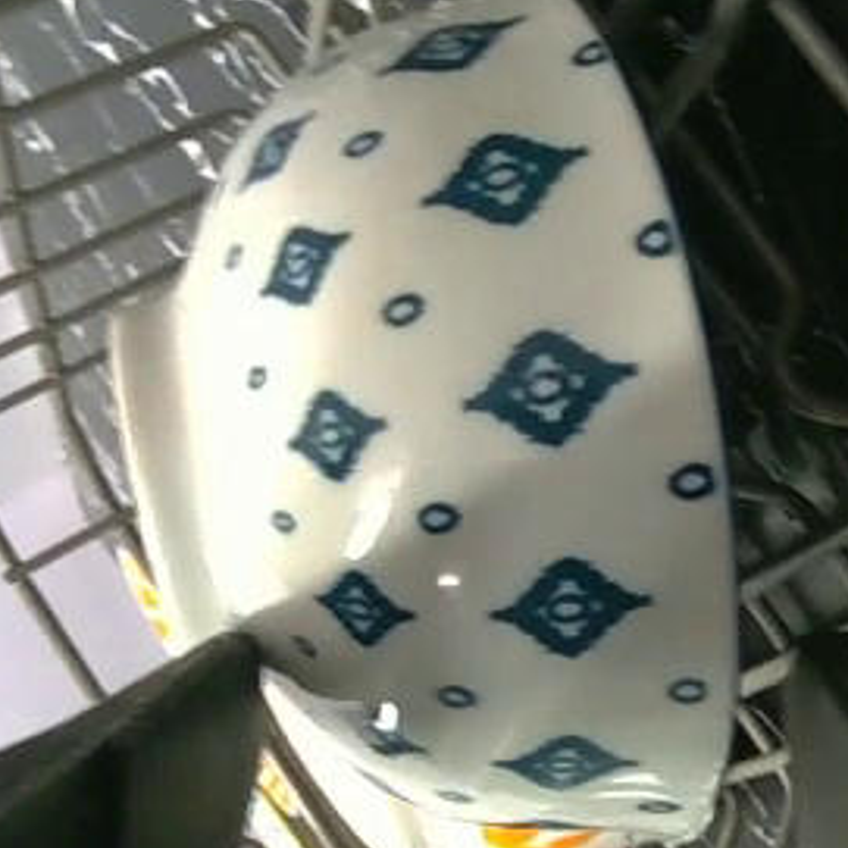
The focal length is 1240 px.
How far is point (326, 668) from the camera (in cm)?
13.0
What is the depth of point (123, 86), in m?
0.35
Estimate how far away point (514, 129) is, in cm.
11.7
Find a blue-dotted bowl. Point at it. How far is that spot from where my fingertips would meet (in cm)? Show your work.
Where the fingertips would meet: at (523, 660), depth ≈ 14.9 cm
Blue-dotted bowl: at (417, 392), depth ≈ 11.5 cm
Ahead = object depth - fingertip depth = 11.5 - 14.9 = -3.4 cm
Right of the fingertips ≈ -0.8 cm
Down from the fingertips ≈ -2.9 cm
Total distance = sqrt(ahead^2 + right^2 + down^2) = sqrt((-3.4)^2 + (-0.8)^2 + (-2.9)^2) = 4.5 cm
